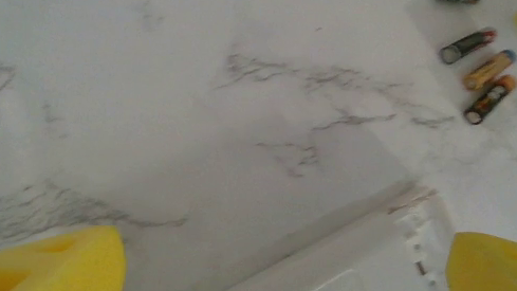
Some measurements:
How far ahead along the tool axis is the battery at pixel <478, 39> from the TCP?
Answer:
~16.0 centimeters.
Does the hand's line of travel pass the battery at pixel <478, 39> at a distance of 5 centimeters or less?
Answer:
No.
